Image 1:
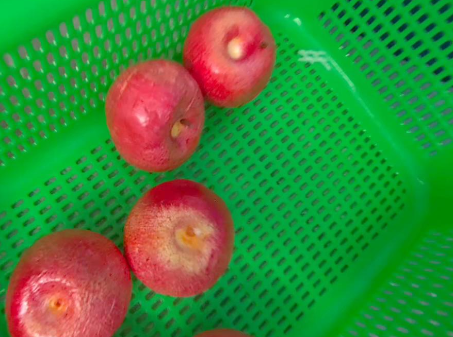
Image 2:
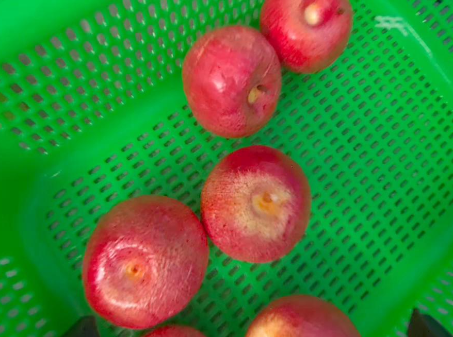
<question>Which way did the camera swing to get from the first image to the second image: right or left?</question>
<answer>left</answer>
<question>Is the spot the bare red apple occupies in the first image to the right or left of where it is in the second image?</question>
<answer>left</answer>
